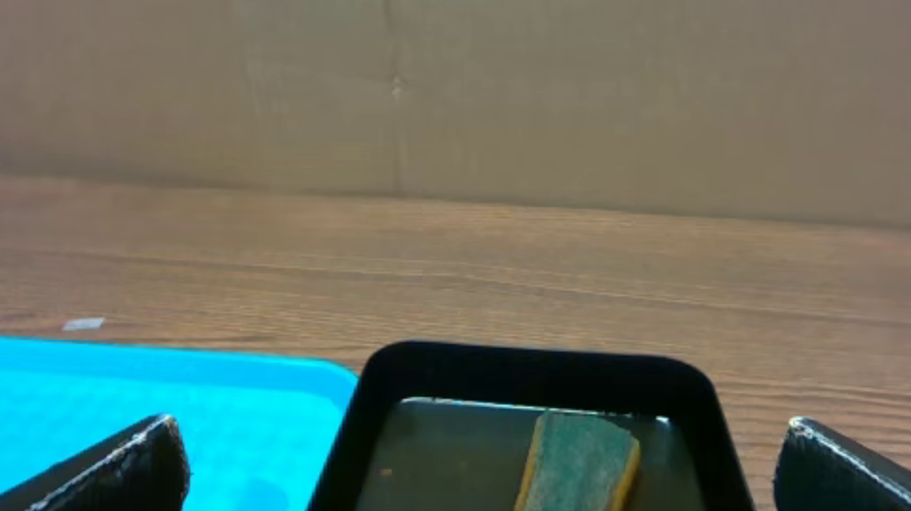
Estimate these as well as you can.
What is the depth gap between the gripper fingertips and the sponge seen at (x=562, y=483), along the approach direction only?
0.136 m.
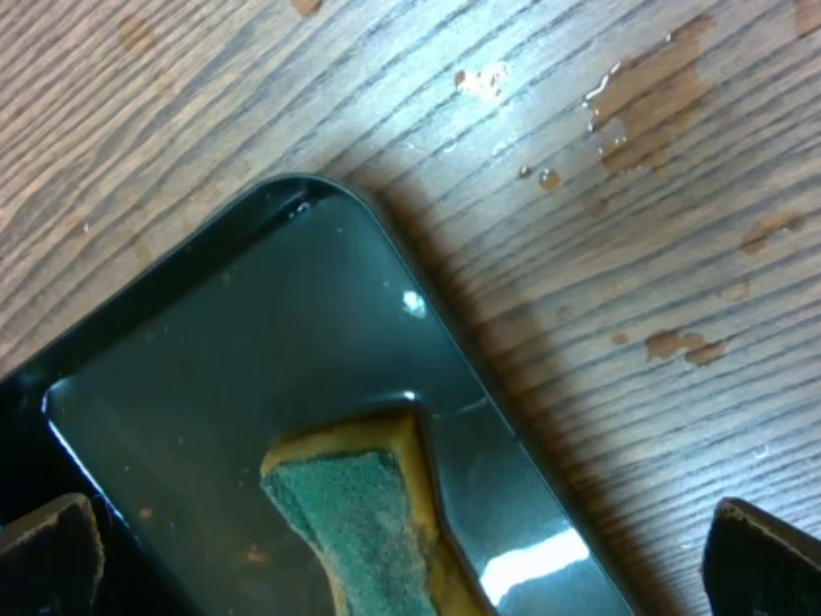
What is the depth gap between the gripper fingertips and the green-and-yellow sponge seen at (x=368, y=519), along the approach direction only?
0.090 m.
